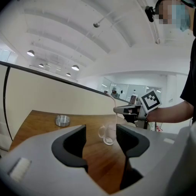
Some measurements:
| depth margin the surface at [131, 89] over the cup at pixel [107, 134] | 3.5 m |
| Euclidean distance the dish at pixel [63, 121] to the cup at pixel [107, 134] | 0.3 m |
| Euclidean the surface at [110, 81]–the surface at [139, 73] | 3.1 m |
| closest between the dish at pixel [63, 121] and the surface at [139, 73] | the dish at pixel [63, 121] |
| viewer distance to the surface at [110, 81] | 4.7 m |
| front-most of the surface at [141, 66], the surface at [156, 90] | the surface at [141, 66] |
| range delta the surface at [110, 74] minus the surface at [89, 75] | -1.7 m |
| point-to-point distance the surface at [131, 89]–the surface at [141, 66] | 2.4 m |
